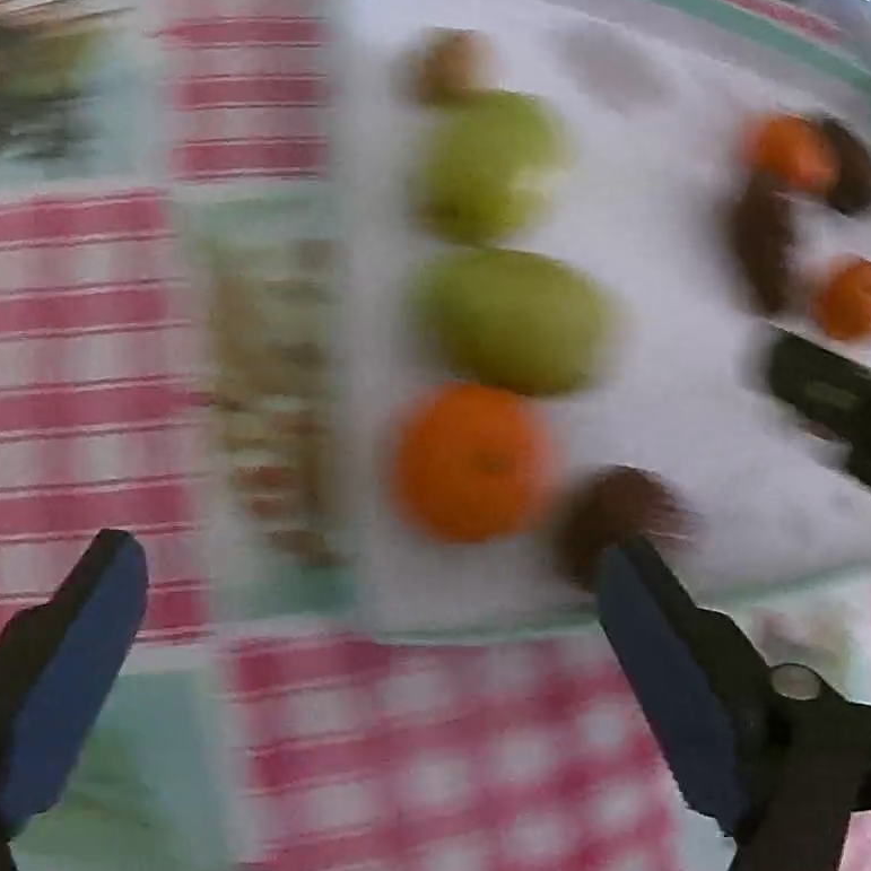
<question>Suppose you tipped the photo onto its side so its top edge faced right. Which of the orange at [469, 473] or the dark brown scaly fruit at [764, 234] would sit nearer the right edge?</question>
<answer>the dark brown scaly fruit</answer>
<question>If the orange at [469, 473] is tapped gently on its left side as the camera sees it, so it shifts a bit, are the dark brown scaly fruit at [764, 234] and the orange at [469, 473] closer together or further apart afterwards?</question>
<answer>closer together</answer>
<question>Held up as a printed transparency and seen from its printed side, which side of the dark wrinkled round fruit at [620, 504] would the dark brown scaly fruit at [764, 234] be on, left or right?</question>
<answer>right</answer>
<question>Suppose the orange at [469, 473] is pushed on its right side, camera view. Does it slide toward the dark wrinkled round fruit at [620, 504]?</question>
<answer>no</answer>
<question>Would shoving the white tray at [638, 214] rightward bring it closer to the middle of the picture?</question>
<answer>no</answer>
